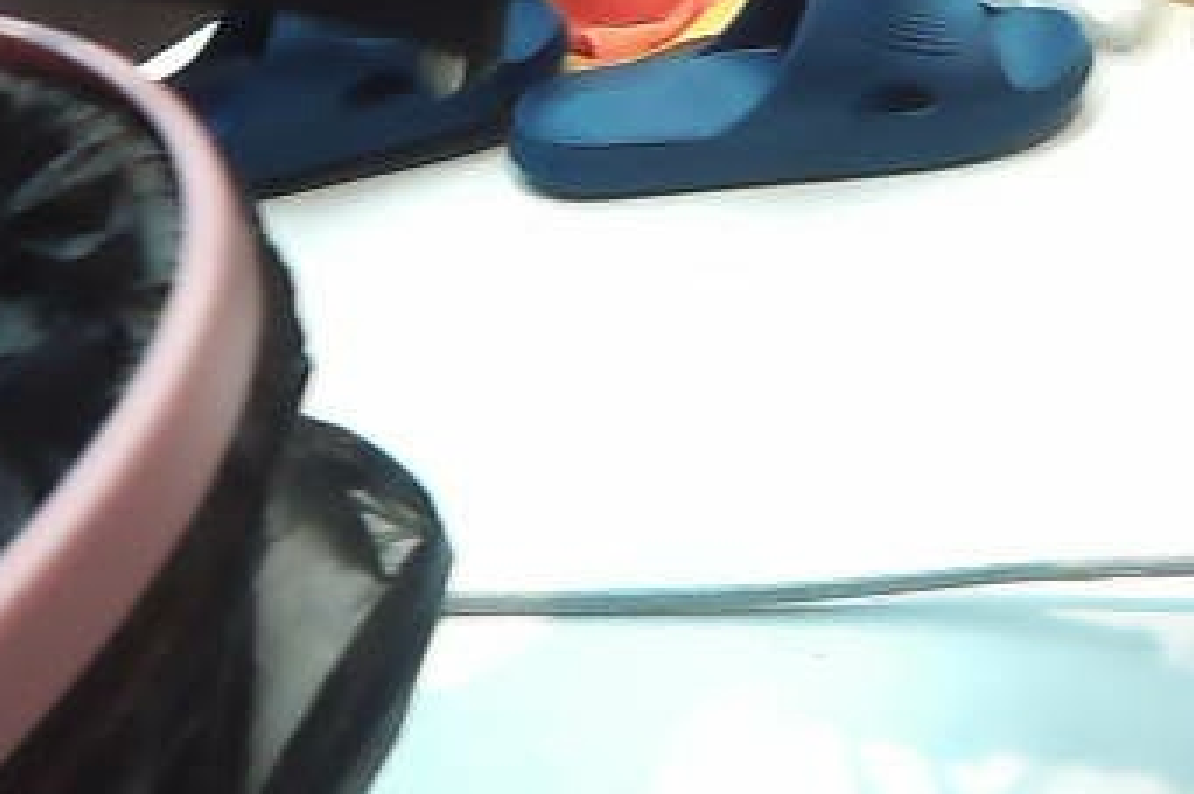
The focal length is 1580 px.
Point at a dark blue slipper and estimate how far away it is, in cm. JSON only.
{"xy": [859, 68], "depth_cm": 72.8}
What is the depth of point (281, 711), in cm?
23.4
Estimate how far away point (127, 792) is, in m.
0.174
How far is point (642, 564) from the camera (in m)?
0.545
